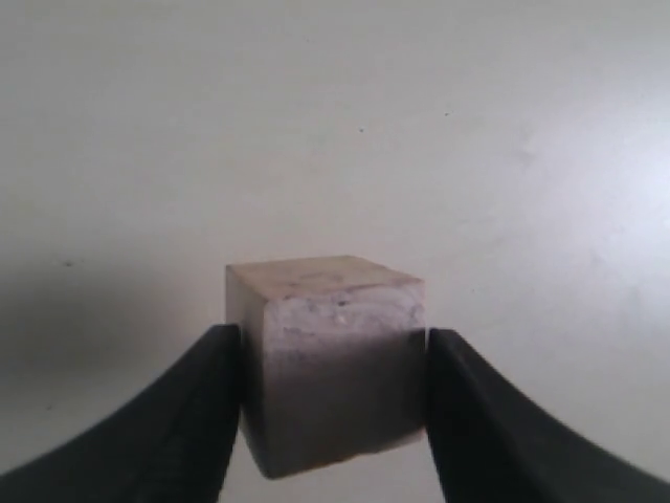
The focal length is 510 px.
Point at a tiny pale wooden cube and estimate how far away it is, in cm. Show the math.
Position in the image: (333, 325)
Edge pixels: (247, 371), (424, 356)
Apparent size = sqrt((424 - 247)**2 + (371 - 356)**2) = 178 px
Actual size ~ 3.9 cm
Depth = focal length * actual size / apparent size = 510 * 3.9 / 178 = 11.2 cm
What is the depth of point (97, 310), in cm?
15.8
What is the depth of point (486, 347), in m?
0.221
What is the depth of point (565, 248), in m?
0.238
